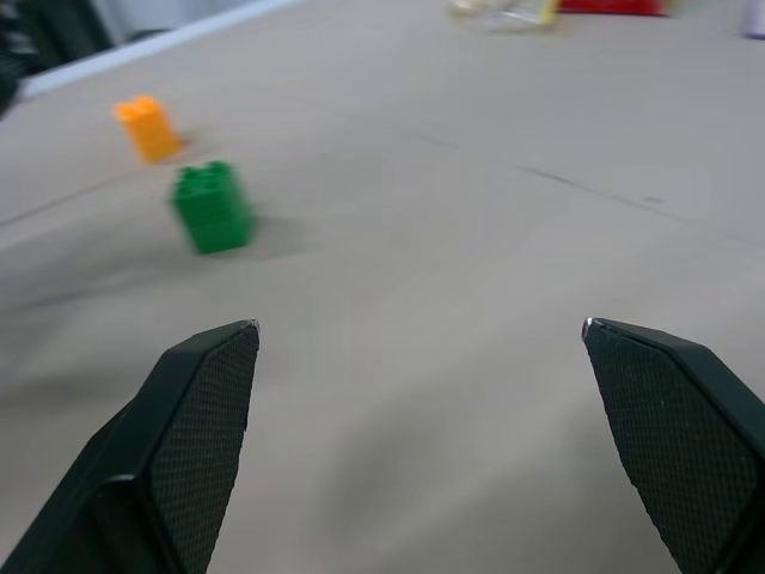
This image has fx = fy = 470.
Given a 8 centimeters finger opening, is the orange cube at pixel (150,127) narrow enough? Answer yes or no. yes
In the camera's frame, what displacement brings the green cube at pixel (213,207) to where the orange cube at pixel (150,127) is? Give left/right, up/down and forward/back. left: 8.6 centimeters; up: 7.8 centimeters; forward: 10.9 centimeters
